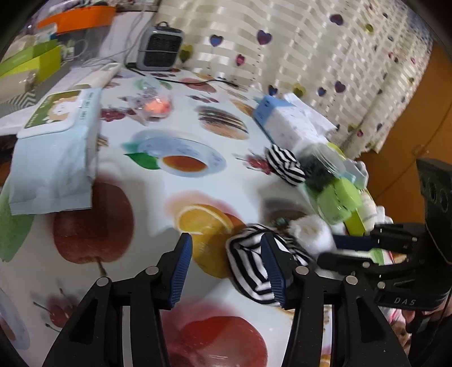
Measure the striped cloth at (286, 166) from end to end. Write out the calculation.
Real size ≈ 7.3 cm
Edge pixels: (271, 146), (299, 184)
Apparent size = √((299 - 271)² + (184 - 146)²) = 47 px
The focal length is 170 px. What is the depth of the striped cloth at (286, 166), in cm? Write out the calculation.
Depth = focal length × real size / apparent size = 170 × 7.3 / 47 = 26.4 cm
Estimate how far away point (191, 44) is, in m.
0.412
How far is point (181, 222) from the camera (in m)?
0.152
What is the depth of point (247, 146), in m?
0.269
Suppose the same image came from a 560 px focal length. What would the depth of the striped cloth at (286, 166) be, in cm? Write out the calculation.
Depth = focal length × real size / apparent size = 560 × 7.3 / 47 = 87.0 cm
